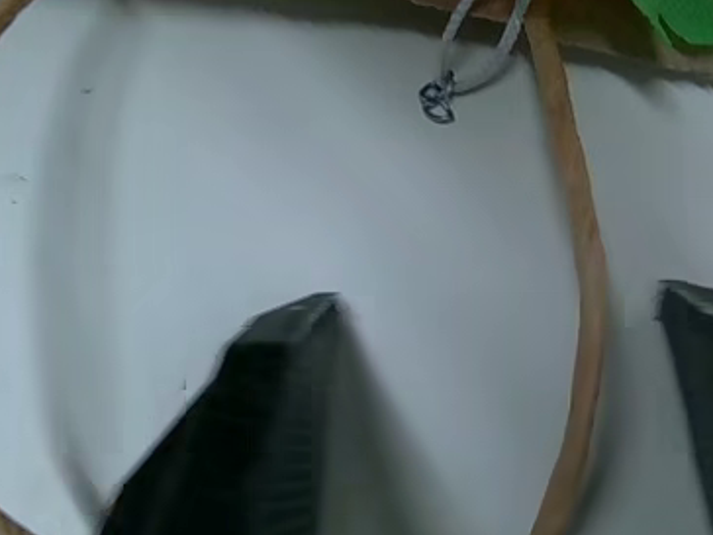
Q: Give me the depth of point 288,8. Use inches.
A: Depth: 4.9 inches.
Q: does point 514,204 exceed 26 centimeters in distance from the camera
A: no
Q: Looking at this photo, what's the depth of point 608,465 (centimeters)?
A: Close to 9.5 centimeters.
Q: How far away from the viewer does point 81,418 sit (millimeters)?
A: Point 81,418 sits about 103 millimeters away.
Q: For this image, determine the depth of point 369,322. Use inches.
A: I'd say 4.2 inches.
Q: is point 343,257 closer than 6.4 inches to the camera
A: yes
